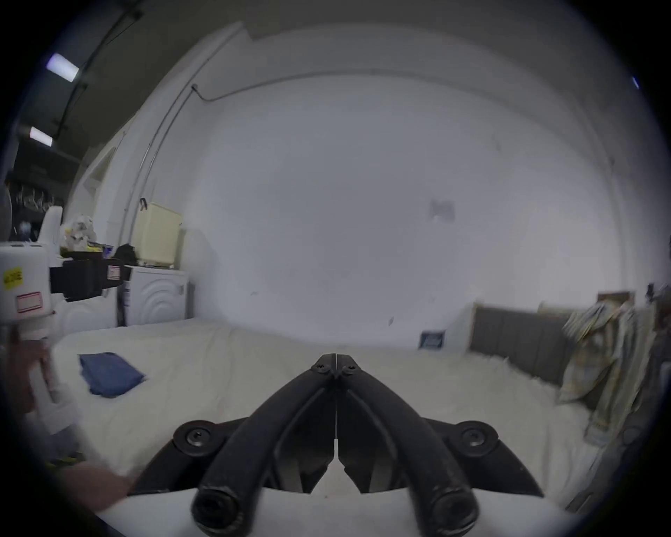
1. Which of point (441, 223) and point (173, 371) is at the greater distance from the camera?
Point (441, 223).
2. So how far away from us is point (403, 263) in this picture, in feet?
4.2 feet.
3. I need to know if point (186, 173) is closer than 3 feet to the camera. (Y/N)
N.
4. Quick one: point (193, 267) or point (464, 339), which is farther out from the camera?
Point (193, 267).
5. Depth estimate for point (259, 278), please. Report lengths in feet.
4.6 feet.
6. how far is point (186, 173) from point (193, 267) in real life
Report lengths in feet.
3.6 feet.
